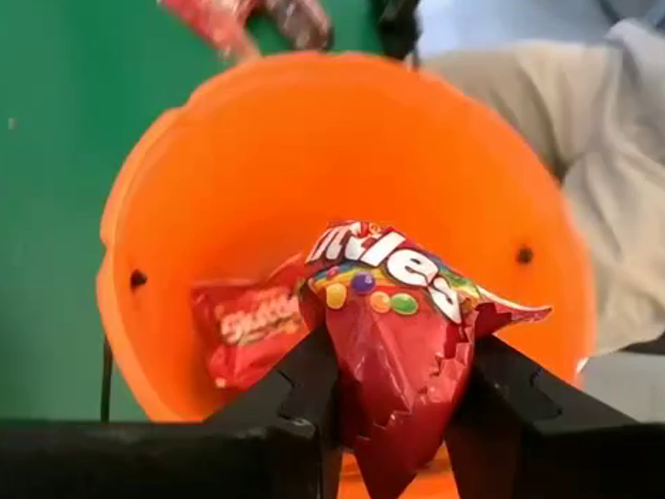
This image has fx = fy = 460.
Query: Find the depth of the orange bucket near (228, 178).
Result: 8.2 inches
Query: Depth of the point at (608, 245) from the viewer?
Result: 21.3 inches
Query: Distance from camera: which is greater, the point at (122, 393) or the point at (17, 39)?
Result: The point at (17, 39)
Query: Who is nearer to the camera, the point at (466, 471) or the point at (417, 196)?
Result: The point at (466, 471)
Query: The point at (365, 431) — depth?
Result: 3.0 inches
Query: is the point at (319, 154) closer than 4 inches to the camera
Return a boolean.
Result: False
